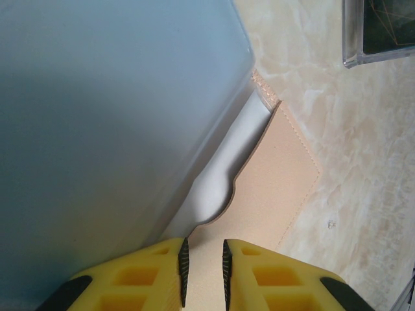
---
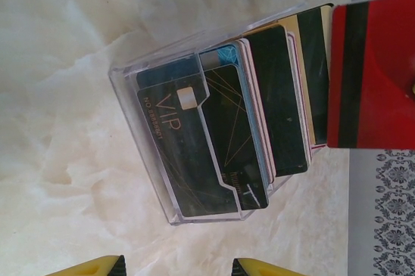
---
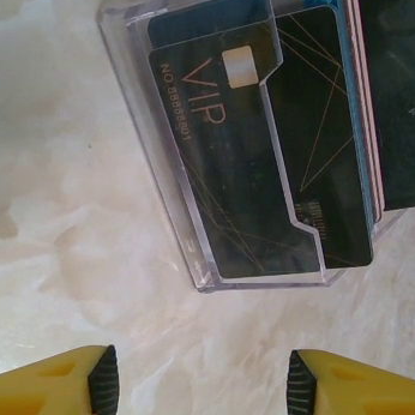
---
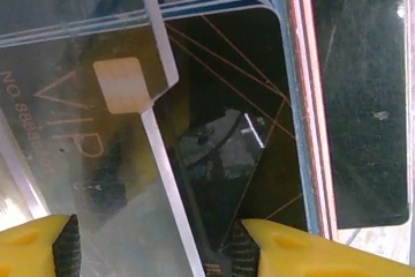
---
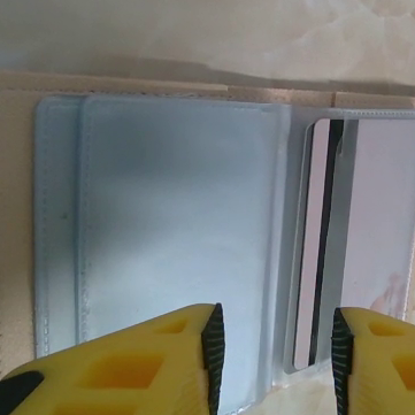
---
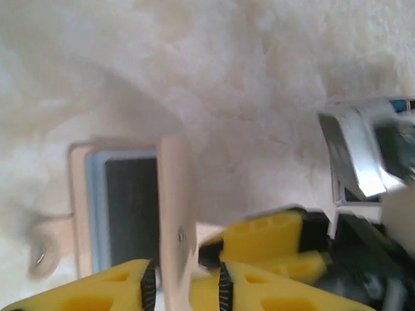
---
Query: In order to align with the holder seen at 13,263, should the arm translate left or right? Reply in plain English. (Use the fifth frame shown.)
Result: My answer: left.
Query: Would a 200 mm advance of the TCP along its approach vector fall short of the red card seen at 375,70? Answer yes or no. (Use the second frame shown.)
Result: no
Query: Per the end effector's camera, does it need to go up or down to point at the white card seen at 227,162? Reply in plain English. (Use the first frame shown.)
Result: Up, in its own frame.
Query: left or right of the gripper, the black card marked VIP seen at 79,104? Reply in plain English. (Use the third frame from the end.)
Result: Pretty sure it's left.
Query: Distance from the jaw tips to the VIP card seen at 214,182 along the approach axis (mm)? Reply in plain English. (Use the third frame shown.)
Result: 68 mm or so.
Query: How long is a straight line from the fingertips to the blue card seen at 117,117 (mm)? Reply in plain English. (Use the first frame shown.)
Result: 56 mm.
